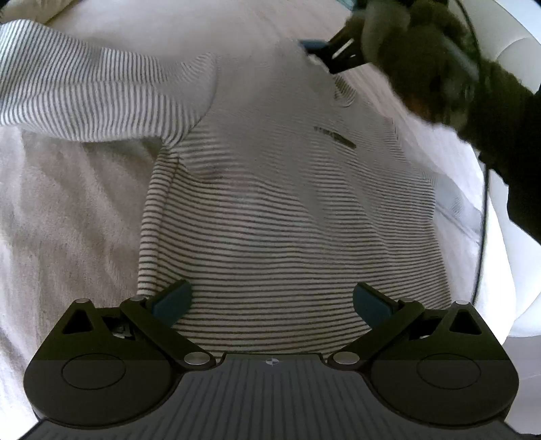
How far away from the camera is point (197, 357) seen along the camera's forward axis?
61 millimetres

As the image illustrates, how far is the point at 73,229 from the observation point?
148 mm

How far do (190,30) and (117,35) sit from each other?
104 mm

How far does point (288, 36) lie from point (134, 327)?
47.9 centimetres

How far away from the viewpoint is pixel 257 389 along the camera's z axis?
5.0 cm

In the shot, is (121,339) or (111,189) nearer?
(121,339)

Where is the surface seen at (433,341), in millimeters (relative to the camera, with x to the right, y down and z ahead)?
(49, 36, 60)

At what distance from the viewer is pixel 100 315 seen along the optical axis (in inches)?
2.96

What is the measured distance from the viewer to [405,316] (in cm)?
7.9

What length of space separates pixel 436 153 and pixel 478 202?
0.264 meters

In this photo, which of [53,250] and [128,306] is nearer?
[128,306]

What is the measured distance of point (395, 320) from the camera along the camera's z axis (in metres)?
0.078

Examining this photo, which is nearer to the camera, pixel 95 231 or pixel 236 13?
pixel 95 231

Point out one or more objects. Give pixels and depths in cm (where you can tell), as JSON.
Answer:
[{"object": "striped shirt", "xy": [287, 210]}, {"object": "bed", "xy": [68, 210], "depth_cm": 14.9}]

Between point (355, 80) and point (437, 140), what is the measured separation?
29.3 centimetres

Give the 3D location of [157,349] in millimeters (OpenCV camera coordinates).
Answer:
(-35, 38, 65)

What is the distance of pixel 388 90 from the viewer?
0.479 metres

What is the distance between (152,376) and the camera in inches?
1.99
